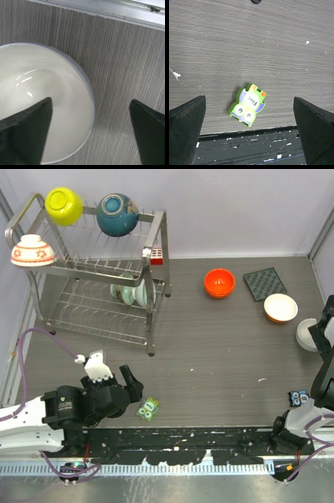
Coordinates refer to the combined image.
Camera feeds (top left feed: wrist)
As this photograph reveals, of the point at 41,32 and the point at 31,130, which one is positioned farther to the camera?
the point at 41,32

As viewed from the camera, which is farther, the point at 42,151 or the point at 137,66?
the point at 137,66

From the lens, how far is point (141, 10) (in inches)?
6.38

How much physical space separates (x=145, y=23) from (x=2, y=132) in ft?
0.550

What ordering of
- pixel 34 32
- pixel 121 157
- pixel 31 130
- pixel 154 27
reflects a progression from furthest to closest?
1. pixel 121 157
2. pixel 34 32
3. pixel 154 27
4. pixel 31 130

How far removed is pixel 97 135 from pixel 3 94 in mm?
130

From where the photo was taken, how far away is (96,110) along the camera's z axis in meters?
0.198

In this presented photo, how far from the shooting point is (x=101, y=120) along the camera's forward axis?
20.1cm

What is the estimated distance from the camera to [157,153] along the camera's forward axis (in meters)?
0.085

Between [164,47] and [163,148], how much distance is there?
127 mm

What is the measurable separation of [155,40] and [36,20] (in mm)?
139

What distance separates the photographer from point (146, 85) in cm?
17.9

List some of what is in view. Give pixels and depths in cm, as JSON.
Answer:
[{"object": "plain white bowl", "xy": [28, 99], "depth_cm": 18.6}]

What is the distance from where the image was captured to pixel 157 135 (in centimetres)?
8.4

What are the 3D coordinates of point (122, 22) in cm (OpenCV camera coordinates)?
(4.5, -6.7, 16.4)

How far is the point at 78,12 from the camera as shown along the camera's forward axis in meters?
0.168

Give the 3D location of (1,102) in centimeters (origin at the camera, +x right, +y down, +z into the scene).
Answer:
(-8.3, 2.0, 15.9)

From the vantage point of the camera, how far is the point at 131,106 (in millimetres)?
143
